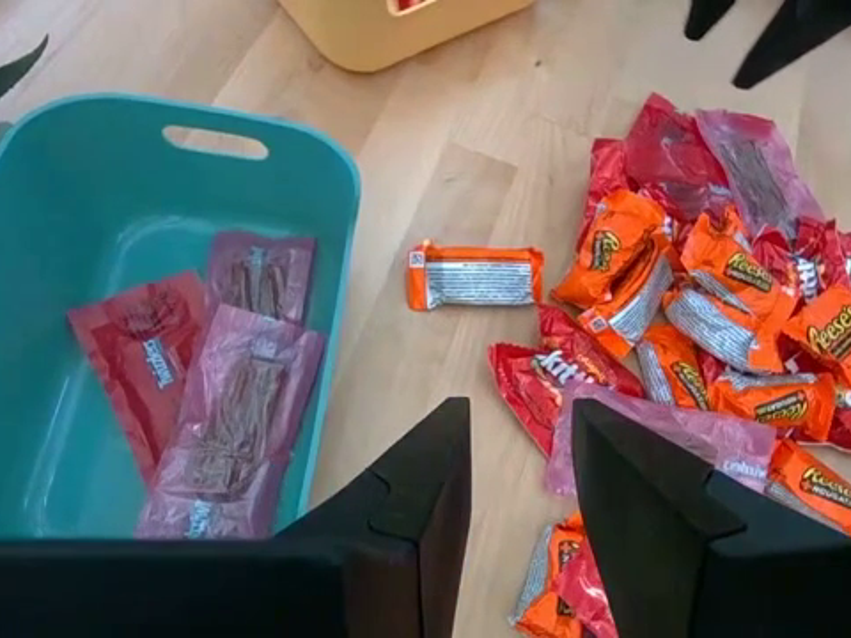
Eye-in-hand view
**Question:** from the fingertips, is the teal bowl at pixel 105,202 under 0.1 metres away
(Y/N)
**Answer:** N

